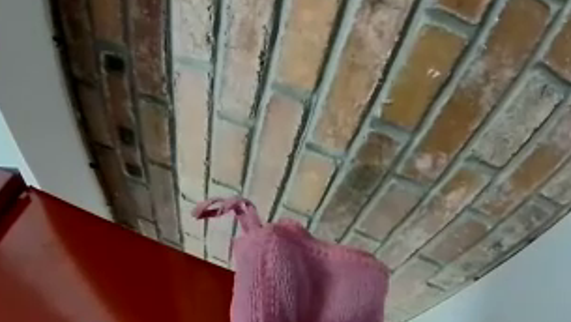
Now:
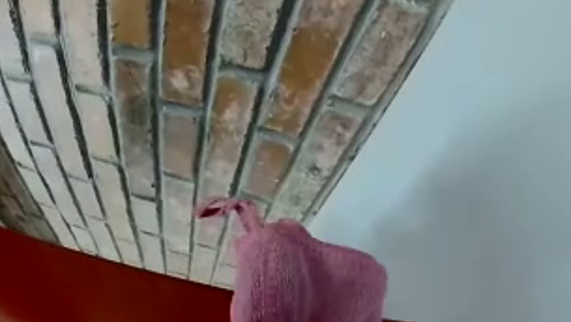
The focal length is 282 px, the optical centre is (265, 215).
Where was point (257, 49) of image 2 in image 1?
[505, 153]
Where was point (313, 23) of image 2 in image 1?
[552, 143]
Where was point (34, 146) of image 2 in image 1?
[216, 185]
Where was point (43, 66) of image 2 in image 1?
[278, 116]
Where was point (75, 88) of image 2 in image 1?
[306, 146]
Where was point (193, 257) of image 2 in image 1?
hidden
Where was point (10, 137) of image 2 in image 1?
[188, 171]
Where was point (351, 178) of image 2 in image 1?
[528, 258]
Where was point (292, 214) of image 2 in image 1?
[456, 277]
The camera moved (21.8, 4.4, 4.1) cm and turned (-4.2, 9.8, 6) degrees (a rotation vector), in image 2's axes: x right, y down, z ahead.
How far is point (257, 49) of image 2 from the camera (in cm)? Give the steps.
In image 1: (505, 153)
Lens distortion: too large to triangulate
Depth by eye ≈ 24.9 cm
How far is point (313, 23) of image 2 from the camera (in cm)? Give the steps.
In image 1: (552, 143)
Lens distortion: too large to triangulate
Depth by eye ≈ 22.3 cm
